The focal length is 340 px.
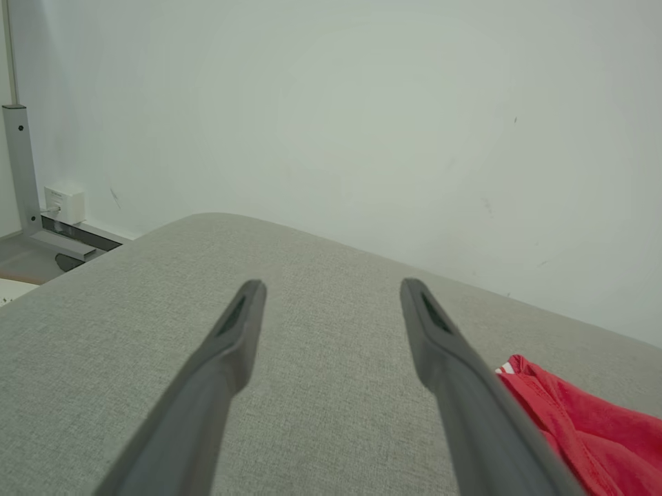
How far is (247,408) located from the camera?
0.739 feet

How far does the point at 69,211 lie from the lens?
2.958 ft

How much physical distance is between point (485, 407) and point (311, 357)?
0.729 feet

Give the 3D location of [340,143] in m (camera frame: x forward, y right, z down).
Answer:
(0.729, 0.020, -0.223)

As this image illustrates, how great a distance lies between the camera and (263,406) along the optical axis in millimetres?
229

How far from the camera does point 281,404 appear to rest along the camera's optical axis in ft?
0.762

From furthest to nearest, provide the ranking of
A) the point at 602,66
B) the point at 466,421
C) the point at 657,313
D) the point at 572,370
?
the point at 657,313 → the point at 602,66 → the point at 572,370 → the point at 466,421

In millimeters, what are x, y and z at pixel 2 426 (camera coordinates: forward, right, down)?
(177, -191, 104)

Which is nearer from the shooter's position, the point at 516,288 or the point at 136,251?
the point at 136,251

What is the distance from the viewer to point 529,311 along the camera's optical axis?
1.484 ft

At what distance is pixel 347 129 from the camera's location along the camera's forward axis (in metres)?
0.717

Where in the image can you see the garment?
[580,427]

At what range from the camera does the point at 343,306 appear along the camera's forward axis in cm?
35.0

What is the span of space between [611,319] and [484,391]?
89.2 centimetres

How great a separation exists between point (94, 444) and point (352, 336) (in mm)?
204

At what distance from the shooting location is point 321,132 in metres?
0.729

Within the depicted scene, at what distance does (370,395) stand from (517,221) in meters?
0.601

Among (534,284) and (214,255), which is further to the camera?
(534,284)
